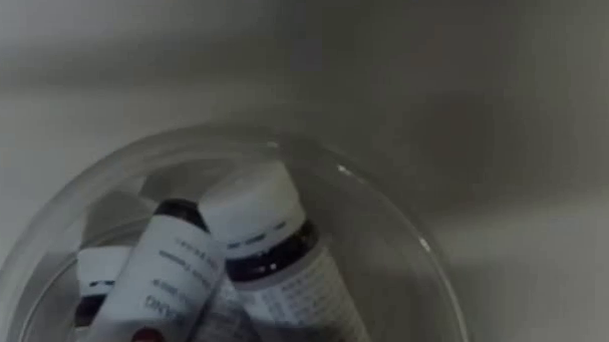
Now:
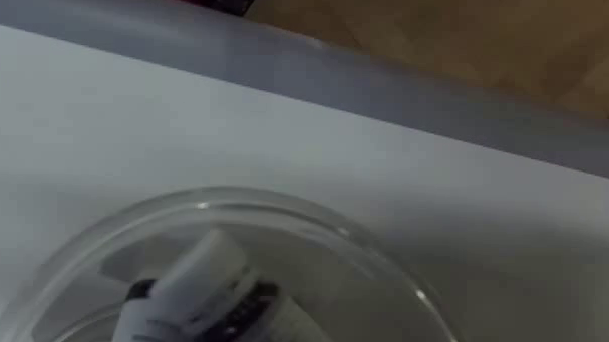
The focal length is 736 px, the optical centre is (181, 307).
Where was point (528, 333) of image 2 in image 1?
[451, 110]
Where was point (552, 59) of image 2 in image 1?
out of view
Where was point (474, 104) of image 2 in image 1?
out of view
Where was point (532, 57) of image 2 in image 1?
out of view
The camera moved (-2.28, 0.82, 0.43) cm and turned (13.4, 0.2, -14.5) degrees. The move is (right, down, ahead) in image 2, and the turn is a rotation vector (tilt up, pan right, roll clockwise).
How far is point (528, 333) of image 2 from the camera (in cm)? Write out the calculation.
Same point in image 1: (451, 110)
Lens distortion: small
Corrected for the turn = (451, 110) rotated by (-13.4, -0.2, 14.5) degrees = (460, 356)
Disparity in x = 460 − 528 = -68 px
Pixels from centre = 460 − 181 = 279 px
Depth = (focal length × move right − pixels from centre × move ahead) ÷ disparity = (736 × (-2.28) − 279 × 0.43) ÷ (-68) = (-1678.08 − 119.97) ÷ (-68) = -1798.05 ÷ (-68) = 26.4 cm
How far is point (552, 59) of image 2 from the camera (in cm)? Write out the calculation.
Same point in image 1: out of view, so can't triangulate
Depth by eye ≈ 139.3 cm
